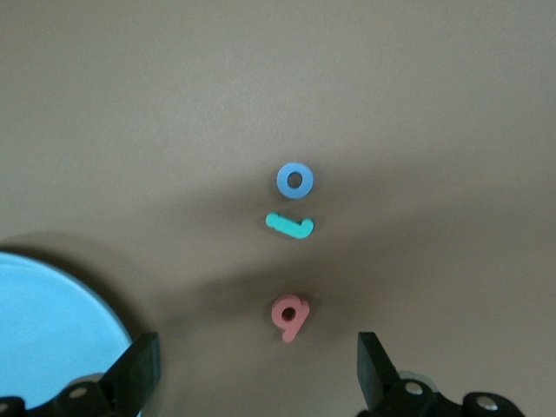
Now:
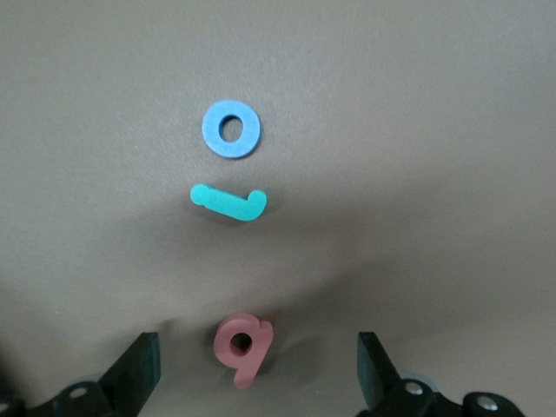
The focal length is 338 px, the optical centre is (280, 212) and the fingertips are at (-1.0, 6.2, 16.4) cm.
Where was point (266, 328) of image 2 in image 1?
[305, 305]
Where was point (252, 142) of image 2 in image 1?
[307, 190]
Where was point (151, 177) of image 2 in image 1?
[240, 206]
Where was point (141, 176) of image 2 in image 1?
[234, 205]
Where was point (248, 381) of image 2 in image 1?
[291, 338]
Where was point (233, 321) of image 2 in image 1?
[284, 300]
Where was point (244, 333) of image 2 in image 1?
[291, 308]
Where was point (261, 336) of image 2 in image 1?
[302, 310]
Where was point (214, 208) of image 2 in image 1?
[279, 229]
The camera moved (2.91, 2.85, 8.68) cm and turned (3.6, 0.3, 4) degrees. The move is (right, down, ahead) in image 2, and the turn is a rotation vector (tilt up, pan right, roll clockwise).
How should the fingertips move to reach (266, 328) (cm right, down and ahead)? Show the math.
Match in image 1: (305, 305)
Lens distortion: small
Corrected for the turn = (305, 305) rotated by (-3.6, -0.3, -4) degrees = (311, 326)
Disparity in x = 311 - 266 = 45 px
Pixels from centre = 311 - 280 = 31 px
Depth = (focal length * move right - pixels from centre * move ahead) / disparity = (338 * 2.91 - 31 * 8.68) / 45 = (983.58 - 269.08) / 45 = 714.5 / 45 = 15.9 cm
Right of the camera = (x - centre x) * depth / focal length = (266 - 280) * 15.9 / 338 = -0.7 cm
Down from the camera = (y - centre y) * depth / focal length = (328 - 212) * 15.9 / 338 = 5.5 cm
Offset = (right, down, depth) - fingertips = (-0.7, 5.5, 15.9) - (-1.0, 6.2, 16.4) = (0.3, -0.7, -0.5) cm
Would the fingertips close on that exact spot? yes
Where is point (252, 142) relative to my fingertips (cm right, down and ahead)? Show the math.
Match in image 1: (307, 190)
Lens distortion: small
Corrected for the turn = (307, 190) rotated by (-3.6, -0.3, -4) degrees = (304, 209)
Disparity in y = 209 - 142 = 67 px
Pixels from centre = 209 - 212 = -3 px
Depth = (focal length * move down - pixels from centre * move ahead) / disparity = (338 * 2.85 - (-3) * 8.68) / 67 = (963.3 - (-26.04)) / 67 = 989.34 / 67 = 14.8 cm
Right of the camera = (x - centre x) * depth / focal length = (252 - 280) * 14.8 / 338 = -1.2 cm
Down from the camera = (y - centre y) * depth / focal length = (142 - 212) * 14.8 / 338 = -3.1 cm
Offset = (right, down, depth) - fingertips = (-1.2, -3.1, 14.8) - (-1.0, 6.2, 16.4) = (-0.2, -9.3, -1.6) cm
Would the fingertips close on that exact spot? no
